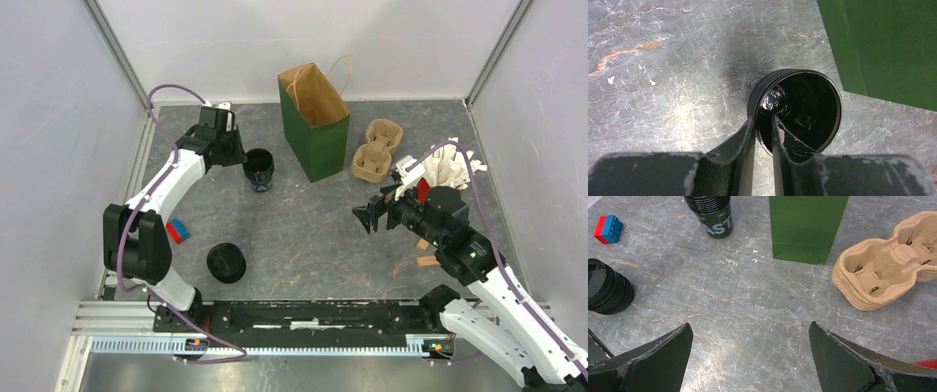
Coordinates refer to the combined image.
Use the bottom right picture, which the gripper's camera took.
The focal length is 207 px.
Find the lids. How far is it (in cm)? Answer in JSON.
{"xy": [595, 288], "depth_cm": 38.1}
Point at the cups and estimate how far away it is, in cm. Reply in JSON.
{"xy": [710, 211], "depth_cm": 38.7}
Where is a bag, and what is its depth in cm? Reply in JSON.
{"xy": [806, 223], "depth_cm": 33.1}
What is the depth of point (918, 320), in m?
0.365
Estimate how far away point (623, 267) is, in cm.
48.7
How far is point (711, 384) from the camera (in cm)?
36.3
